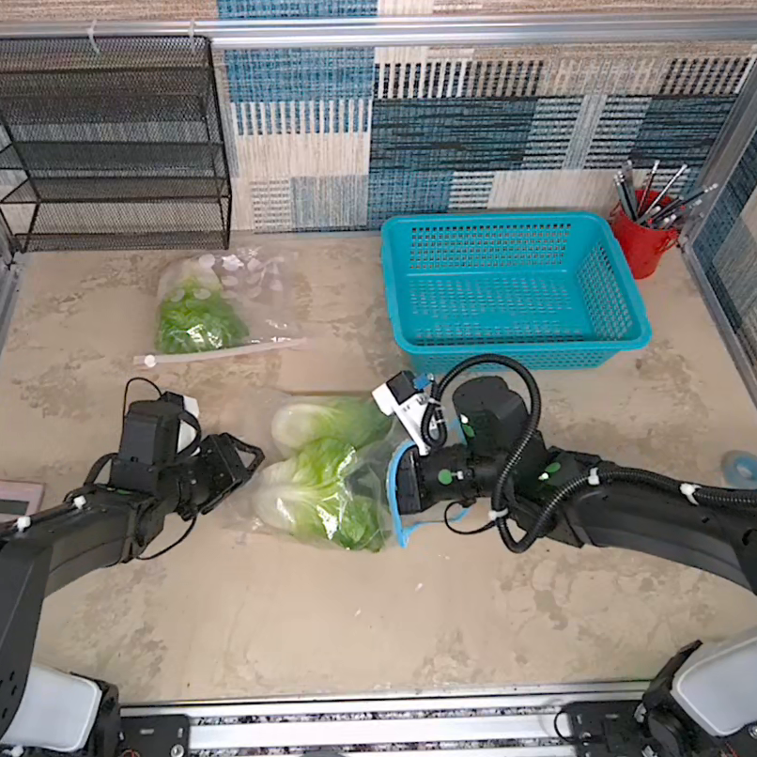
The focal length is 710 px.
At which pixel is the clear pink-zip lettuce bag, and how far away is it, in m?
(221, 301), 1.046 m
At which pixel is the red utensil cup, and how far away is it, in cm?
(646, 240), 109.6 cm
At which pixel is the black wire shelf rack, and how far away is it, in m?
(95, 144), 1.122 m
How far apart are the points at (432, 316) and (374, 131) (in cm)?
30.4
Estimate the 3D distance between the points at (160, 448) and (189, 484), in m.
0.070
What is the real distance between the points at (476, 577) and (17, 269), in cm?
88.8
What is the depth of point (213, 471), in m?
0.830
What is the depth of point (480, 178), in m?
1.193
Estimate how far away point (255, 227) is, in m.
1.251
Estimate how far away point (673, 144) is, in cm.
114.2
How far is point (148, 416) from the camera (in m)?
0.734
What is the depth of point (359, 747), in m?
0.765
